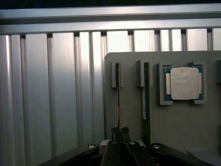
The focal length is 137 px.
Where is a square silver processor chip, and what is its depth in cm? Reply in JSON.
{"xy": [182, 83], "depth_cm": 18.0}
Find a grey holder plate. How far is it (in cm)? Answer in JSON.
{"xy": [130, 114], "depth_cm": 19.3}
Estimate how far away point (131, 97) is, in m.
0.193
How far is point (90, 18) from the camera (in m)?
0.201
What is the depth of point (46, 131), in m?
0.199
